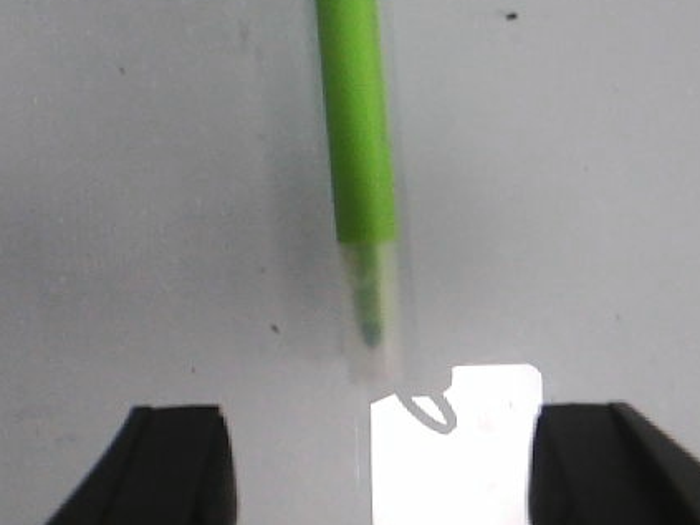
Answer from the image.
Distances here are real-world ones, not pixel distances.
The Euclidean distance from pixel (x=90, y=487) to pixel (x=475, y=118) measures 15.2 centimetres.
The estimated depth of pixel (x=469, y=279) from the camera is 21.8 centimetres.
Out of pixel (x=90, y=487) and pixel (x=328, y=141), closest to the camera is pixel (x=90, y=487).
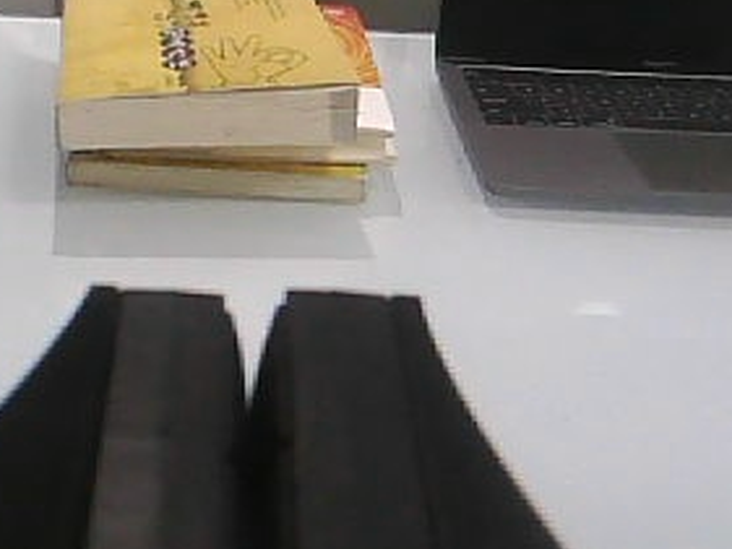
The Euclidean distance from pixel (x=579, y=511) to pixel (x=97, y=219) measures 27.3 centimetres.
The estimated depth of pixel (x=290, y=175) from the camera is 63.5 centimetres.
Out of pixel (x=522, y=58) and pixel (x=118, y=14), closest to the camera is pixel (x=118, y=14).
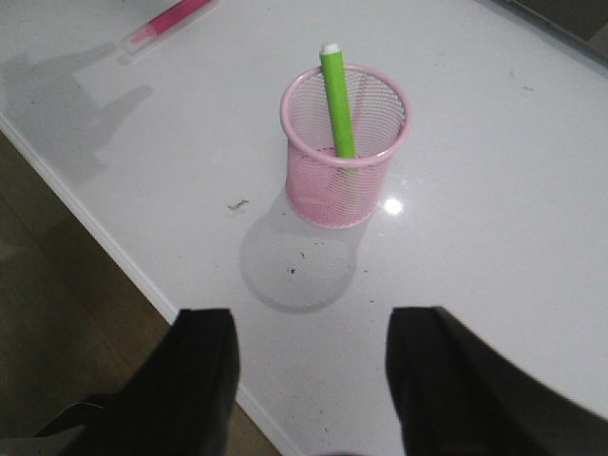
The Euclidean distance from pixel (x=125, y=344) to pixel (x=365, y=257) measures 93.0 centimetres.
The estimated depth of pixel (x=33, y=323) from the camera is 114.8 centimetres.
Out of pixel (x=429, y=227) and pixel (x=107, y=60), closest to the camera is pixel (x=429, y=227).
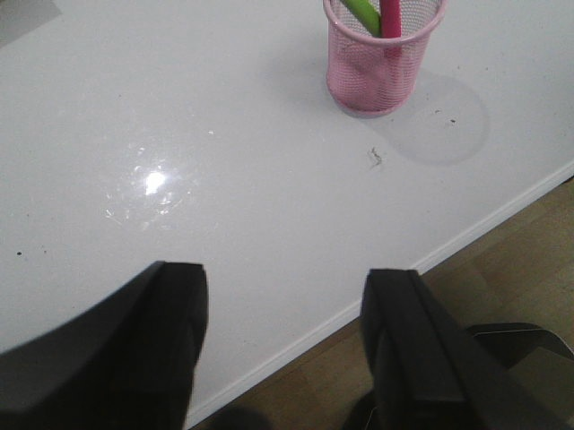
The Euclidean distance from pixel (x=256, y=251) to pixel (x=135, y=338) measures 27.0 centimetres.
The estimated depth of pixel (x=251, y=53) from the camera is 43.0 centimetres.
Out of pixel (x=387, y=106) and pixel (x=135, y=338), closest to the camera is pixel (x=135, y=338).
